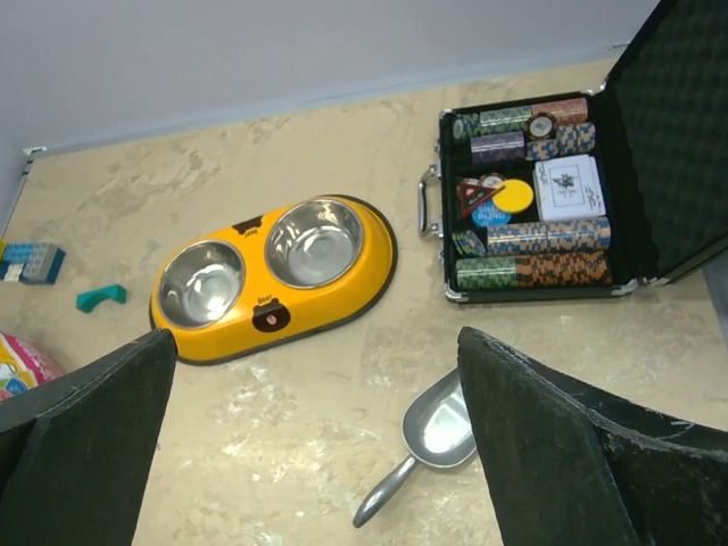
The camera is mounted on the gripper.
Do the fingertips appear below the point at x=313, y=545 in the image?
No.
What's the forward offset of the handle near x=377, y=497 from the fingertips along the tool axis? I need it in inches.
Around 4.1 inches forward.
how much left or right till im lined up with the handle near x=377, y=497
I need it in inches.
Something like 2.5 inches to the right.
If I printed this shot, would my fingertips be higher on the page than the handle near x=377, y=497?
Yes.
